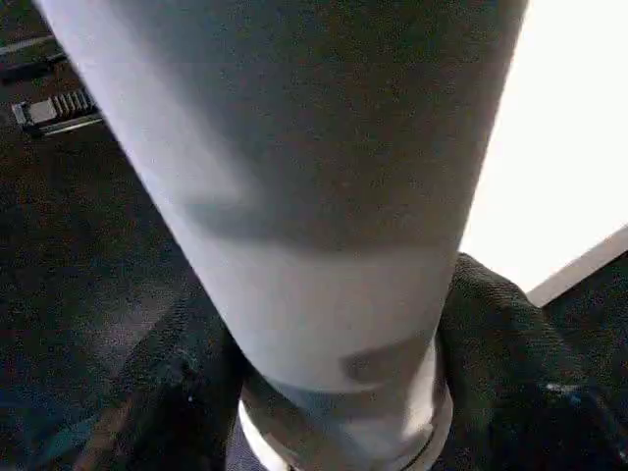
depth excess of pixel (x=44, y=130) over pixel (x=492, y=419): 193 mm
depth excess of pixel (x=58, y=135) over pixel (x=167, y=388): 198 mm
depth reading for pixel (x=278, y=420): 86 mm
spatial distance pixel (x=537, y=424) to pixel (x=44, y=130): 317 mm
